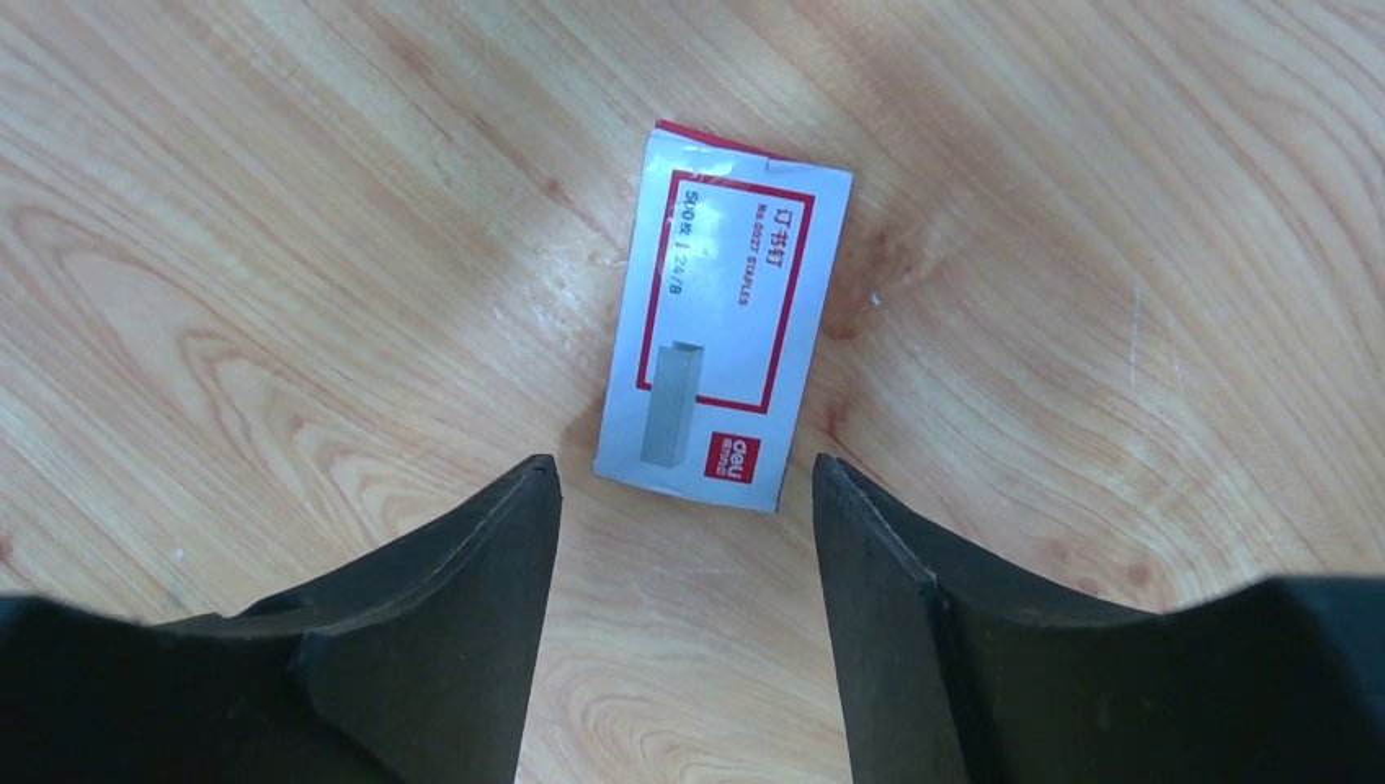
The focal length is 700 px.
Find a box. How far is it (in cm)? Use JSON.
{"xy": [737, 208], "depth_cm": 13.1}
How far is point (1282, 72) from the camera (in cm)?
12.9
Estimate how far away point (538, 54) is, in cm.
13.7
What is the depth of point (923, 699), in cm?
7.6
